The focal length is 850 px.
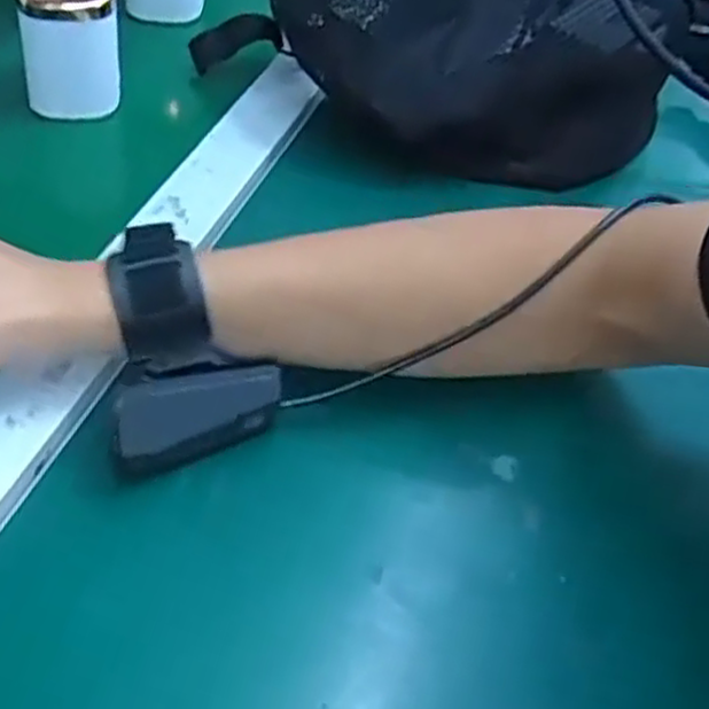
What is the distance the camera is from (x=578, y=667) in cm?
33.8

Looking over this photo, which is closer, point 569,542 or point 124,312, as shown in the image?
point 124,312

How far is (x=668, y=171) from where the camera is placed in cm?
54.9

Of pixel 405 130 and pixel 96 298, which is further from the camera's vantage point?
pixel 405 130

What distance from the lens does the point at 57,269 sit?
328 mm

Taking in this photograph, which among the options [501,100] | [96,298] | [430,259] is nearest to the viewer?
[96,298]

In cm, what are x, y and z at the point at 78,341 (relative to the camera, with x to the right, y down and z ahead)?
(-10.7, -0.5, 32.1)

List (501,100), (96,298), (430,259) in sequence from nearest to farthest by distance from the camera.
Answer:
(96,298), (430,259), (501,100)

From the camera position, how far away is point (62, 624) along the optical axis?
0.307m

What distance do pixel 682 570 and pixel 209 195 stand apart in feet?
0.958

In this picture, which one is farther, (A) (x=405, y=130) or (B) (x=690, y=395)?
(A) (x=405, y=130)

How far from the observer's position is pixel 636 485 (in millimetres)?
379

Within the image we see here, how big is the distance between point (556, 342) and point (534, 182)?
6.69 inches

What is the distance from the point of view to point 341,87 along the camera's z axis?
457 mm

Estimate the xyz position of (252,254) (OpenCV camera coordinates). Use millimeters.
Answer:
(-42, -41, 344)

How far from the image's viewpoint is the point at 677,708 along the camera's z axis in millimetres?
336

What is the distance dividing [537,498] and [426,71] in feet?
0.774

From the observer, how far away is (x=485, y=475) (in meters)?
0.371

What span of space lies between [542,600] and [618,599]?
0.031 meters

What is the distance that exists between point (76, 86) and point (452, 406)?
305 millimetres

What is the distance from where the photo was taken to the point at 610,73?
0.473m

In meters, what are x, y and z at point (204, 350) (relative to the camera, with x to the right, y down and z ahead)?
(-0.061, -0.002, 0.341)

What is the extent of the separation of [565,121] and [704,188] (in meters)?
0.124
